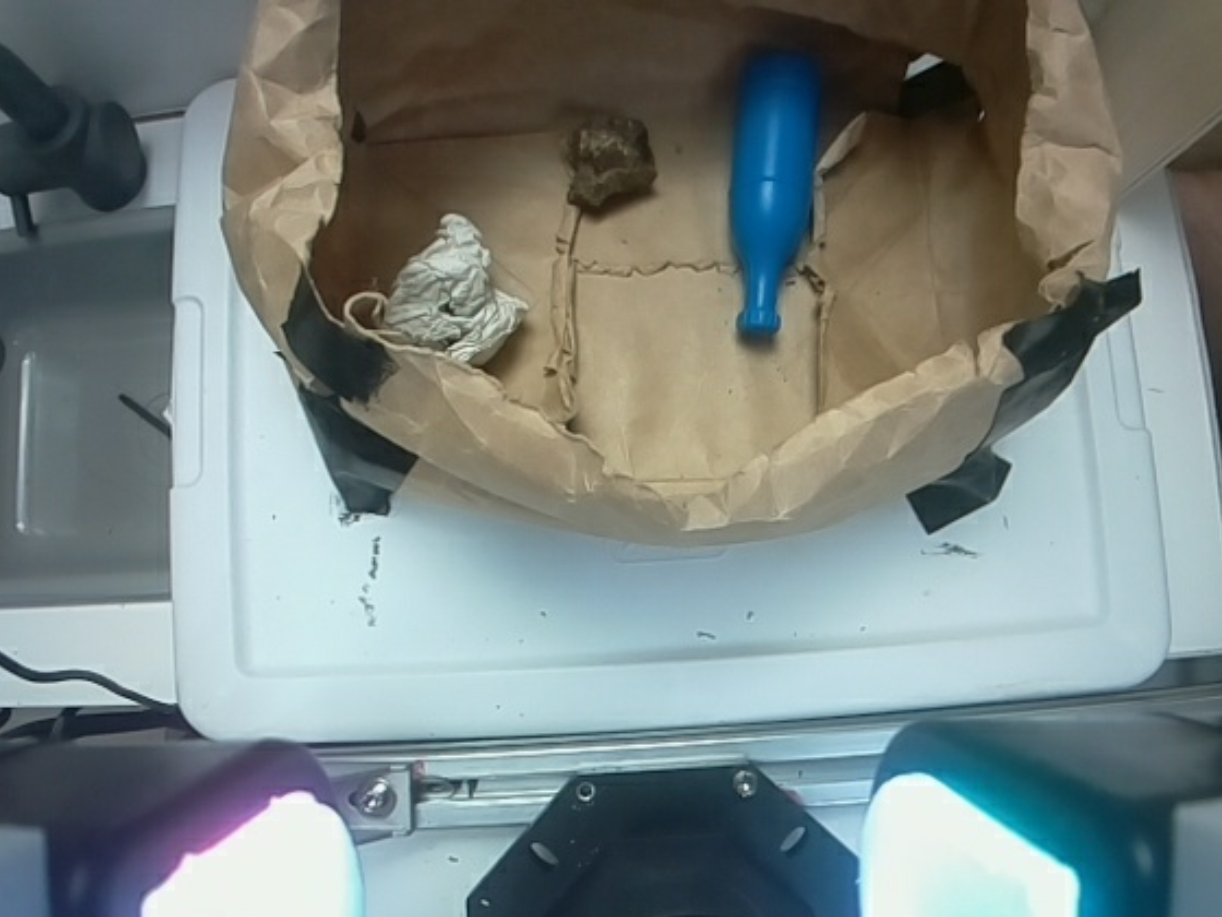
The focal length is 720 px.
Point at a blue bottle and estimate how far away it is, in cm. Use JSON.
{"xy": [777, 103], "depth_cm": 27.6}
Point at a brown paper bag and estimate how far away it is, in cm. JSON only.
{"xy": [623, 420], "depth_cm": 29.7}
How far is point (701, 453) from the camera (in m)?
0.29
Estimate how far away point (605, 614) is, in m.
0.29
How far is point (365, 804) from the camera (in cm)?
28.3
